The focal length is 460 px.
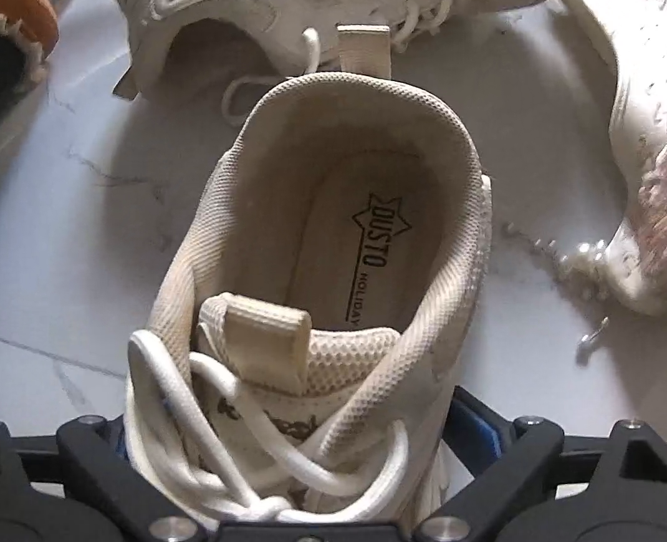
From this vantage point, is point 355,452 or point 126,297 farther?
point 126,297

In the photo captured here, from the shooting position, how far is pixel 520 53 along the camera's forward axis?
24.1cm

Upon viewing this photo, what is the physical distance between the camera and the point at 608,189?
20.9 centimetres

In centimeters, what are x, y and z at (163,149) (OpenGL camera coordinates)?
(-9.7, 7.1, -25.0)

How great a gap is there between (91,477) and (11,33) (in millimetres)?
339

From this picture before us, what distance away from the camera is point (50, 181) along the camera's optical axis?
0.847 feet

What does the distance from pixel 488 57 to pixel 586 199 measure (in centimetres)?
10.1

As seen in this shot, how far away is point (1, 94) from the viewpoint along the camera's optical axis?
10.74 inches

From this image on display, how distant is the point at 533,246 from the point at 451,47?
0.129 m

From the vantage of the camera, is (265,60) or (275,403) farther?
(265,60)

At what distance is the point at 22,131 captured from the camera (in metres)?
0.280

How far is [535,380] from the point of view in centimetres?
18.7

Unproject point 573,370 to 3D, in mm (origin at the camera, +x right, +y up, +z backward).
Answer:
(108, -43, -186)

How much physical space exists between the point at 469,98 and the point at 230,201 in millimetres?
170

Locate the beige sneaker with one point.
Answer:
[321, 275]

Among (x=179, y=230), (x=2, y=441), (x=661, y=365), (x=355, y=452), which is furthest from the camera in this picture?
(x=179, y=230)

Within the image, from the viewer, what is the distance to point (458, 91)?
237 mm

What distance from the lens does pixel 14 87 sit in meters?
0.285
